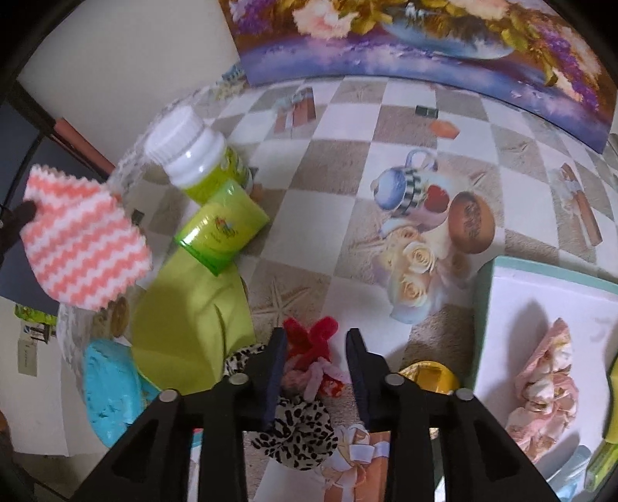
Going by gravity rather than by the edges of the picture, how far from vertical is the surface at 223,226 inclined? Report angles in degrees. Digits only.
34

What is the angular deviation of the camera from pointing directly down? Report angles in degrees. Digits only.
28

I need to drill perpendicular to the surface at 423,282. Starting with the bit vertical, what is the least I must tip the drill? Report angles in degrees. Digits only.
0

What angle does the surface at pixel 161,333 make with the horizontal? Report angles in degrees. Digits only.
3

